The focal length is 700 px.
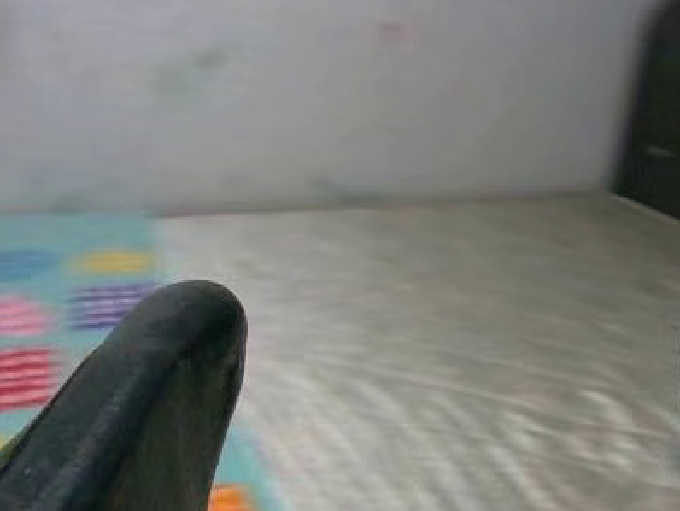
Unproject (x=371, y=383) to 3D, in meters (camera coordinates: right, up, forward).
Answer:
(0.041, -0.160, 0.863)

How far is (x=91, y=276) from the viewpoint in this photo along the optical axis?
1.077 meters

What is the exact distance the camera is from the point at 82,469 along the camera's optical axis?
0.063 m

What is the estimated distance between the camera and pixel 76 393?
73mm

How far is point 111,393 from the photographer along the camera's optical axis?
0.071m

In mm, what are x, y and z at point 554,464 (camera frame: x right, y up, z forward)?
(235, -229, 730)

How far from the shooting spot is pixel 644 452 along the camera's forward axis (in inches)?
29.74

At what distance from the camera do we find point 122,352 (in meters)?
0.079

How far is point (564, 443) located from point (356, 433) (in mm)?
239

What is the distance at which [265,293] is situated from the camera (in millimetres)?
1083

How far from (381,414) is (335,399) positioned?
61 millimetres

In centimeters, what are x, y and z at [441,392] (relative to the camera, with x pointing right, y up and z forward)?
(12.7, -17.0, 85.0)

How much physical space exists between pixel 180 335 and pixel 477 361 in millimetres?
877

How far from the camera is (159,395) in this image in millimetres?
74

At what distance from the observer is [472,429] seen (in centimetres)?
78.1

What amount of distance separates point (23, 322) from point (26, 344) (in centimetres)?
6.0

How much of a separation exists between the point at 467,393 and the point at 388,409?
10.9 cm

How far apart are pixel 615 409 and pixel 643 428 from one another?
1.75 inches
